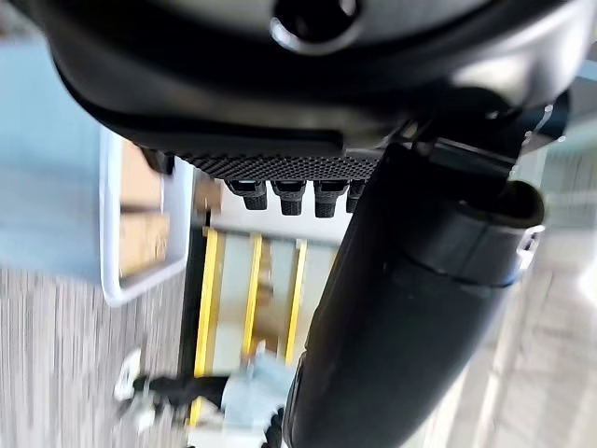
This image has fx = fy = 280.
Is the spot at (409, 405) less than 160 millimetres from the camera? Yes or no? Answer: yes
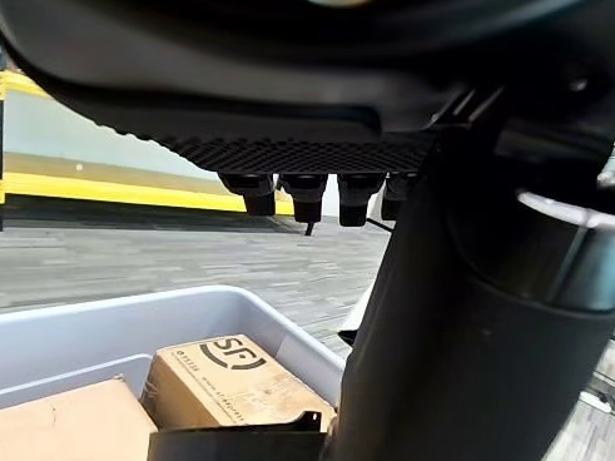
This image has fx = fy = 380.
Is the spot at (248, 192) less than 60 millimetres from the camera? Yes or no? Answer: no
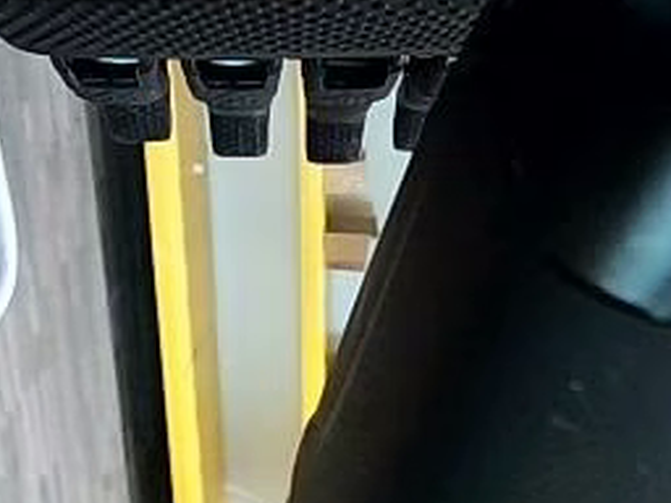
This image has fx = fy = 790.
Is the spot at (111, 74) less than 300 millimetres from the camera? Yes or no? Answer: yes
